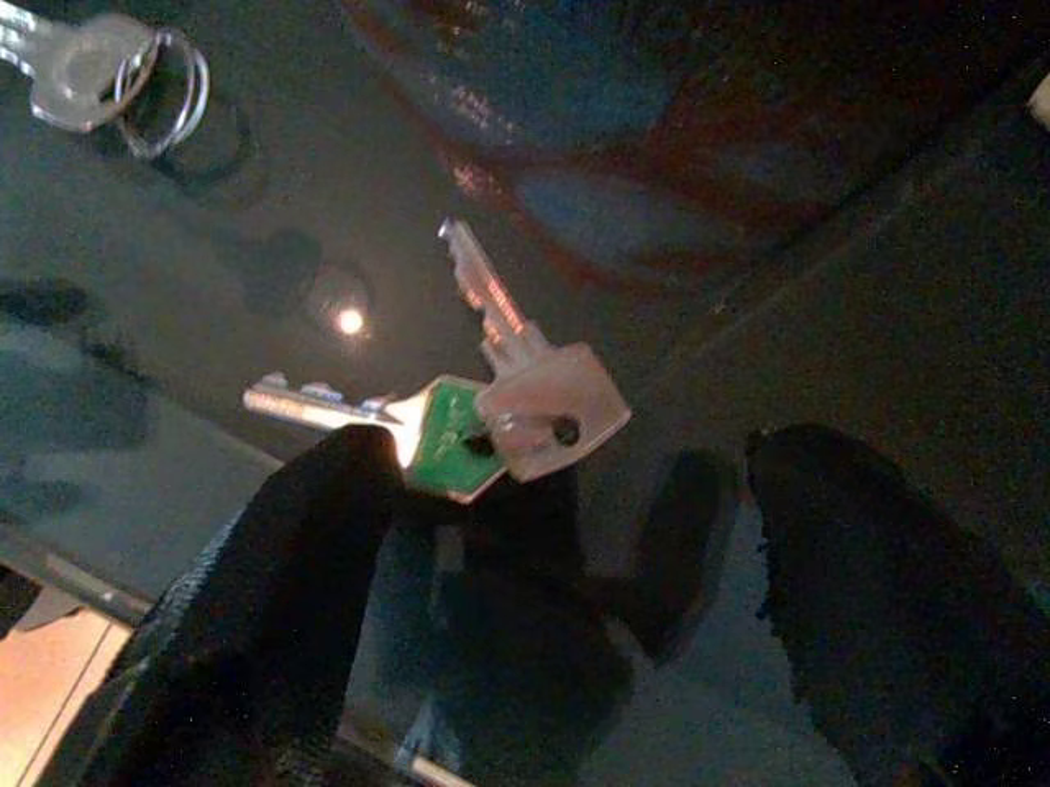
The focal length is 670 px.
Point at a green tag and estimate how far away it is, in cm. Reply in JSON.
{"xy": [450, 471], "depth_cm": 11.4}
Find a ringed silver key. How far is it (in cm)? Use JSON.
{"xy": [71, 64], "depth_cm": 12.8}
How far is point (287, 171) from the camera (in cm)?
13.0
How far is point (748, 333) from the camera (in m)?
0.123
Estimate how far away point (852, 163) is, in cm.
12.7
